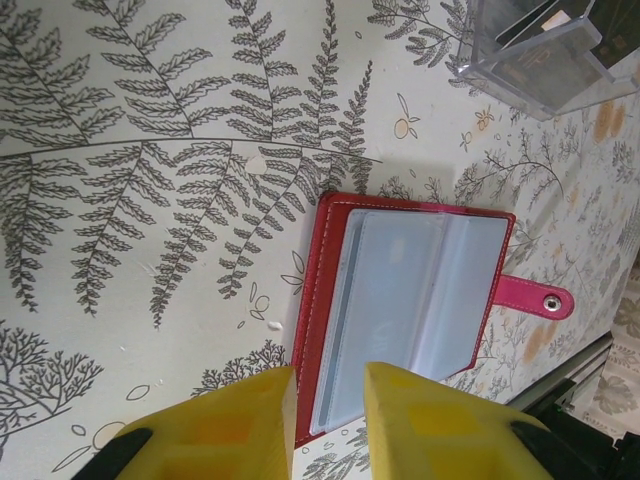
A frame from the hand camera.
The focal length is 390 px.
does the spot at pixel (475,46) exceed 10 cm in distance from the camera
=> Yes.
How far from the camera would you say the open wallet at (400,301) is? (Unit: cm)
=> About 17.4 cm.
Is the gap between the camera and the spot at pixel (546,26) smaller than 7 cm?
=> No.
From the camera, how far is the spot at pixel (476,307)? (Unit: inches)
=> About 9.1 in.
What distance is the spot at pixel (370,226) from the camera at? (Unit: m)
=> About 0.147 m.
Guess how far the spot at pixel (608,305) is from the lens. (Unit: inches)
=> About 21.4 in.
